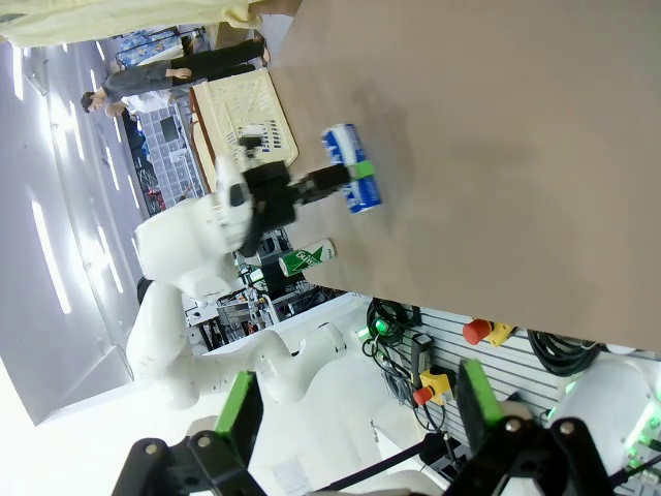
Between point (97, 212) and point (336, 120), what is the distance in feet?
11.99

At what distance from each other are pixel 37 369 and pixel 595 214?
2518 millimetres

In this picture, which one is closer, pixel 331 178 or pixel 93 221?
pixel 331 178

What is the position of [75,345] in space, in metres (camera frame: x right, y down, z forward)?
(-1.881, 0.645, 2.205)

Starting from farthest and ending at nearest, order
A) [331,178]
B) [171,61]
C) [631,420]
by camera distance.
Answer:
1. [171,61]
2. [331,178]
3. [631,420]

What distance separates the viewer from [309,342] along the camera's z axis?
105.7 centimetres

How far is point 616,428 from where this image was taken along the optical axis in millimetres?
322

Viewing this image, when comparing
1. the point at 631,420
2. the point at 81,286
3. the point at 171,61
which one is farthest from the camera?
the point at 81,286

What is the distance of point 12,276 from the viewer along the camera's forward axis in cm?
168.4

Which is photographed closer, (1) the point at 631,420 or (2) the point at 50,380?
(1) the point at 631,420

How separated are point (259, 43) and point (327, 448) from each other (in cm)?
279.3

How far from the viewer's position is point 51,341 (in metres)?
1.90

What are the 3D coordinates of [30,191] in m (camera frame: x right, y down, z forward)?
(-2.287, -0.485, 2.112)

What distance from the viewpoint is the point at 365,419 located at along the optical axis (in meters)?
1.88

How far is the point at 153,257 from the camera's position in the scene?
17.83 inches

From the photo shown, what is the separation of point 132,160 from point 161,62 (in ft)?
8.71

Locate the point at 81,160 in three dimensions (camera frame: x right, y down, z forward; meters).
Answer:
(-2.630, -0.988, 3.160)

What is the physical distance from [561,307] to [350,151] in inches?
14.36

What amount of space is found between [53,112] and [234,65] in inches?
77.04

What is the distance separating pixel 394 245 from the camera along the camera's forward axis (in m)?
0.61

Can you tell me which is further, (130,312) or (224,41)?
(130,312)

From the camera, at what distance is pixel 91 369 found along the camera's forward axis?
2.28m

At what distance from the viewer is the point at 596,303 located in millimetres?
294
